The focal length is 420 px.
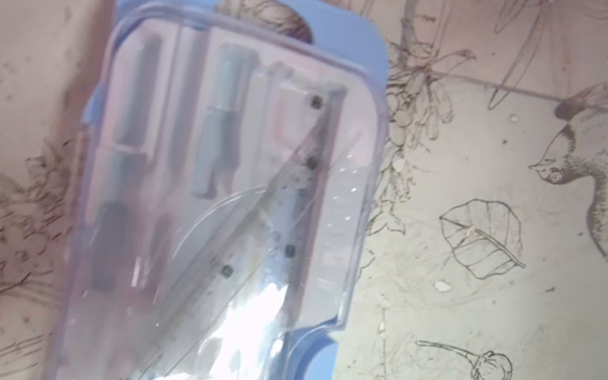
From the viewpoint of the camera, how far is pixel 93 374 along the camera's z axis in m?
0.133

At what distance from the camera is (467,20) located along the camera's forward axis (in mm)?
218

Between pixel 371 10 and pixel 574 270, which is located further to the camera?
pixel 574 270

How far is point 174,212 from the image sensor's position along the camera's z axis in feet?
0.473

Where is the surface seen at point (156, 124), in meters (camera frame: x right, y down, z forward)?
(-0.050, -0.021, 0.140)

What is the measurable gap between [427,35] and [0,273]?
0.193 meters

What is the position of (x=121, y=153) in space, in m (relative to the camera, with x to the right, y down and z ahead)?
(-0.061, -0.012, 0.134)

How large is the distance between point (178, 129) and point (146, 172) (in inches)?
0.69

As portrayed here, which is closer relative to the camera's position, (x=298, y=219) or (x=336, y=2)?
(x=298, y=219)

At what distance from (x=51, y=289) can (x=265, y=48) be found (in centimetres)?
11.1

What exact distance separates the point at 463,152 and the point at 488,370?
9.7 centimetres

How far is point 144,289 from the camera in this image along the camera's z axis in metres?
0.141

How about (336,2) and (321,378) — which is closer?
(321,378)

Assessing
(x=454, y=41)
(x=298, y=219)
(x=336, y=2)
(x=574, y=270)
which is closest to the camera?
(x=298, y=219)

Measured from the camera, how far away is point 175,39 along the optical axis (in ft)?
0.469

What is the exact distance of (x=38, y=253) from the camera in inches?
5.24

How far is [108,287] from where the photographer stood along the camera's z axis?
0.449ft

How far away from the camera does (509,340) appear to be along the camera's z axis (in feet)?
0.747

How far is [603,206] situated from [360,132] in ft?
0.482

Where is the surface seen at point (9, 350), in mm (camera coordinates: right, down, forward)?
(-105, 54, 126)

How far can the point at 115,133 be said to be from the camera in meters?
0.133

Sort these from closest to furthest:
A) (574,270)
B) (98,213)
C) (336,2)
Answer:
(98,213)
(336,2)
(574,270)

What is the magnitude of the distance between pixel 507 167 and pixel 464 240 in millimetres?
37
